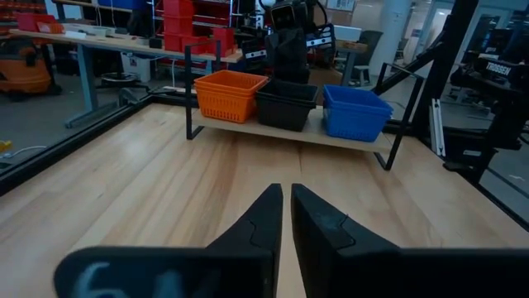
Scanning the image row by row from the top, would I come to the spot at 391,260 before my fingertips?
No.
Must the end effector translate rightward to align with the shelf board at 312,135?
Yes
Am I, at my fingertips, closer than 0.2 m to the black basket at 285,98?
No
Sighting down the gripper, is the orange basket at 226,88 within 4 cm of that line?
No
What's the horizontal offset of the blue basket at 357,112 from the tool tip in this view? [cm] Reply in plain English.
Measured left/right from the fingertips, the blue basket at 357,112 sits 15.6 cm to the right.
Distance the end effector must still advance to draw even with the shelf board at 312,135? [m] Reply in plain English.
The shelf board at 312,135 lies ahead of the gripper tips, along the gripper axis, by 0.409 m.
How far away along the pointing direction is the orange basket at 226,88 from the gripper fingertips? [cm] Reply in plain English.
Along the tool axis, the orange basket at 226,88 sits beyond the tool tip by 40.6 cm.
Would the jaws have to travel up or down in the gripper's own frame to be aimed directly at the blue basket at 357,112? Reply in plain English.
In the gripper's frame, pointing straight at the blue basket at 357,112 requires the gripper to move down.
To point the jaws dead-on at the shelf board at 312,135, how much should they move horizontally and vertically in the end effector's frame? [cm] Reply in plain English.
To line the gripper up with the shelf board at 312,135 in its own frame, it should move 7.9 cm to the right and 9.4 cm down.
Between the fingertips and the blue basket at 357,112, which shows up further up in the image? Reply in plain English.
In the image, the blue basket at 357,112 appears further up.
